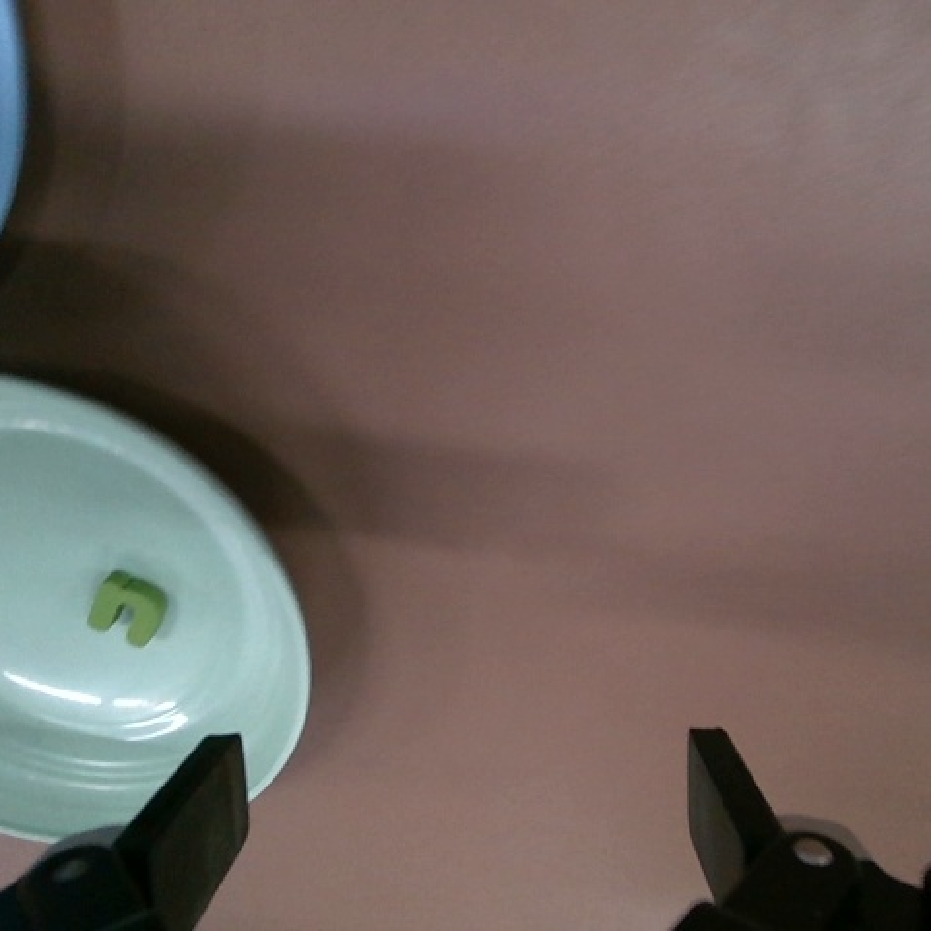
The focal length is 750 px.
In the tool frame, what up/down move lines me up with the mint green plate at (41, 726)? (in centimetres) Down: 5.9cm.
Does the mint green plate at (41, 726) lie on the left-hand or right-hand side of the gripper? Left.
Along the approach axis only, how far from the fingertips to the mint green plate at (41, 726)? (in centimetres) Roughly 12.9cm.
